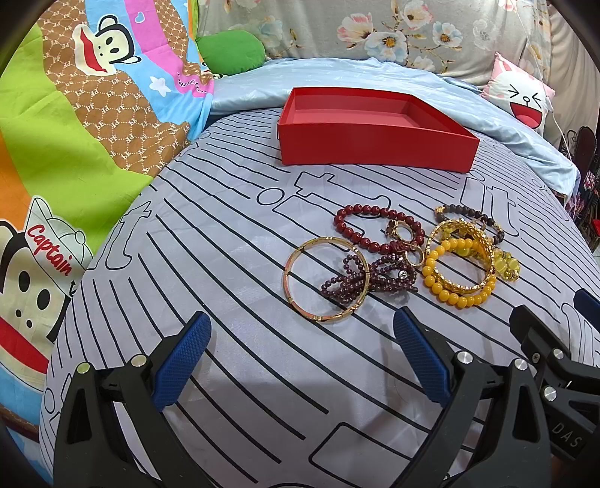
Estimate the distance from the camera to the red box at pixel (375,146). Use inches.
8.6
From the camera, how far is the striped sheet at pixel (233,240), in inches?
6.8
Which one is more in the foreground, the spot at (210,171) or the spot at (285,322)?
spot at (285,322)
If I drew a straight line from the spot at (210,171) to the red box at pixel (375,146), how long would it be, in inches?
7.4
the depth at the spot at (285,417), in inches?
3.6
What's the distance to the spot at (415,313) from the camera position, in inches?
4.9
